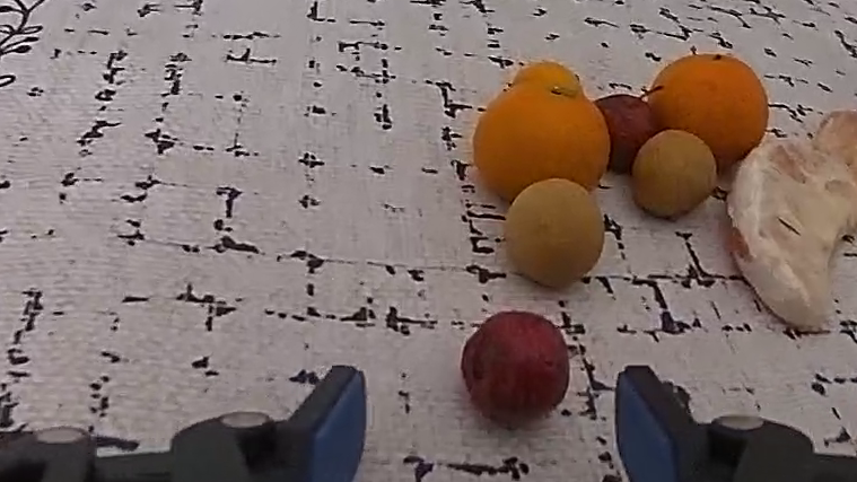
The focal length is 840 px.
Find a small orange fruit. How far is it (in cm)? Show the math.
Position in the image: (707, 97)
Endpoints: (662, 70), (763, 134)
Apparent span = sqrt((763 - 662)^2 + (134 - 70)^2) = 120 px
True span ≈ 4.1 cm
Distance = focal length * true span / apparent span = 840 * 4.1 / 120 = 28.7 cm
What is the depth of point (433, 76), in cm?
28.5
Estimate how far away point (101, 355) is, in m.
0.17
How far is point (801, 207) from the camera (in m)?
0.25
